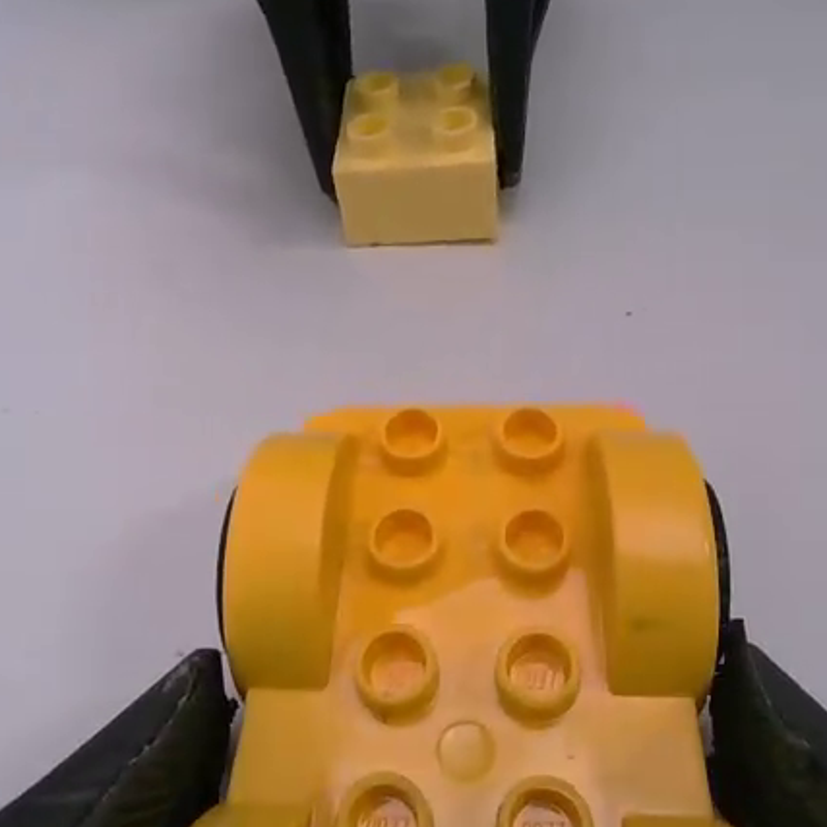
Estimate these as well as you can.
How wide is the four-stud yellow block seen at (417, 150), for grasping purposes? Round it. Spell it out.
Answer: Three centimetres.
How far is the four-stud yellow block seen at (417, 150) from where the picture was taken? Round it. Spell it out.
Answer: Fifteen centimetres.
